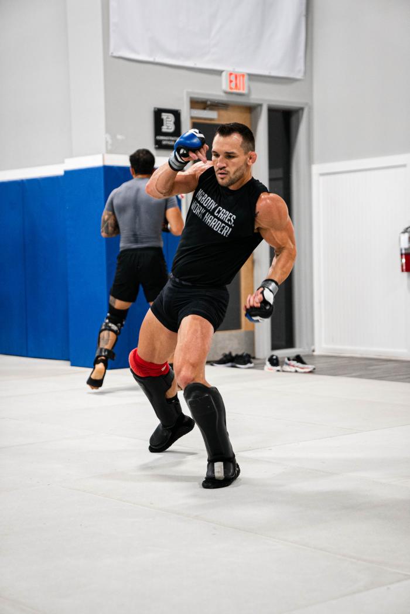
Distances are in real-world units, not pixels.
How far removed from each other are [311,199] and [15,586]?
49.6 feet

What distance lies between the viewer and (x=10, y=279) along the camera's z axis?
20.5 metres

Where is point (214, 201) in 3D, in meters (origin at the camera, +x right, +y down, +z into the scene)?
(0.05, -0.56, 8.68)

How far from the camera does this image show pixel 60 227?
19076mm

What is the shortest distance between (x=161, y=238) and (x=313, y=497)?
7492 mm

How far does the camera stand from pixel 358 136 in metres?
19.4

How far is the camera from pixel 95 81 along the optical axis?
17283mm

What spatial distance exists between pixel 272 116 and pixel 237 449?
1099 centimetres

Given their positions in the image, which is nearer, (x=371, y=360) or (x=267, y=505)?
(x=267, y=505)

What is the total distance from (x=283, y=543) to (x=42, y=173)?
44.1 feet

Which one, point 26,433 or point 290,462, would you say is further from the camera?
point 26,433

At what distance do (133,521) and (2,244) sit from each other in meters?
13.9

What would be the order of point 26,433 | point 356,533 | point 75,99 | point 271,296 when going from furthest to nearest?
point 75,99, point 26,433, point 271,296, point 356,533

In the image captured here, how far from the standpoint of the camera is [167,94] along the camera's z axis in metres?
18.2

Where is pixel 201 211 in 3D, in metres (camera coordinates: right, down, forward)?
(-0.02, -0.51, 8.79)

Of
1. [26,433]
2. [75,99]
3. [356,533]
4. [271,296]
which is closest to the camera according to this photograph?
[356,533]

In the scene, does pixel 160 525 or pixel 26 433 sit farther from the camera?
pixel 26 433

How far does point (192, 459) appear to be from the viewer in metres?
9.42

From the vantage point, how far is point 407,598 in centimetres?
530

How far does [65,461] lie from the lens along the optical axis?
9.29 meters

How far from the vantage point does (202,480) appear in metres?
8.45

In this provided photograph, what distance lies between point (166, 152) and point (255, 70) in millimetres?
1895

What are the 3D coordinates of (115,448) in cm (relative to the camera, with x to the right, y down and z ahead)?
(-55, 86, 996)
